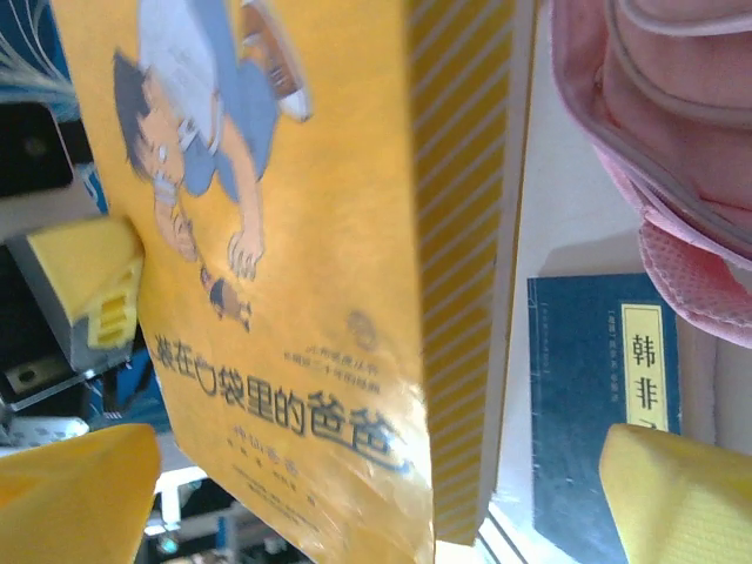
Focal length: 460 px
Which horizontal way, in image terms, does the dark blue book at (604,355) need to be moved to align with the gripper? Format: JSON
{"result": "left"}
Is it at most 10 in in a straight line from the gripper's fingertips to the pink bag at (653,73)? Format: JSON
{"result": true}
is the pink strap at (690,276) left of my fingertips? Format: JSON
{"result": false}
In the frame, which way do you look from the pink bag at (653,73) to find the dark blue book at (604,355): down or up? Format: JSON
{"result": "down"}
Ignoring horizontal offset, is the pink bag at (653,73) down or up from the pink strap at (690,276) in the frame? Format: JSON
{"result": "up"}
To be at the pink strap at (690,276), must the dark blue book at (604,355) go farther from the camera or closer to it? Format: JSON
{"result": "closer"}
